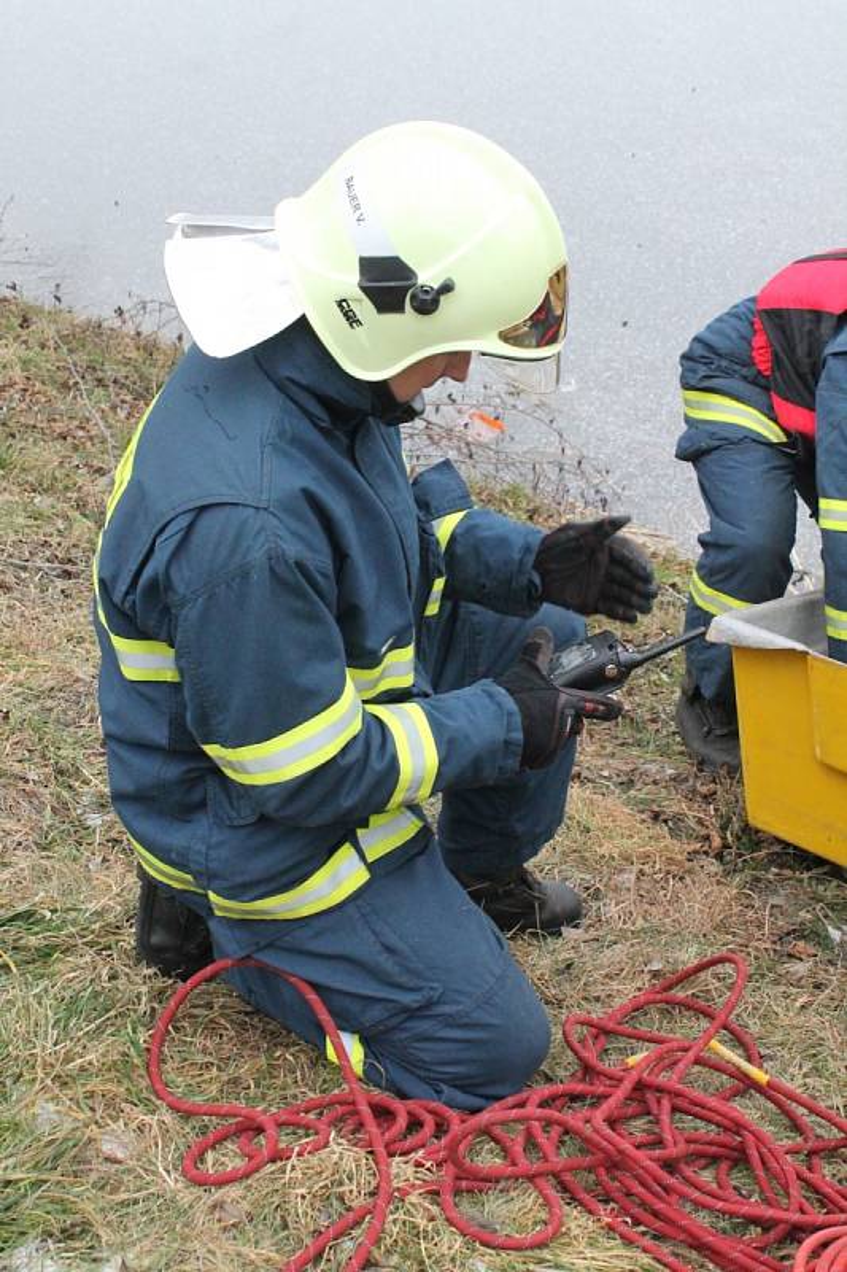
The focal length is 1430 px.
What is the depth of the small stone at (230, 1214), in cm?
190.3
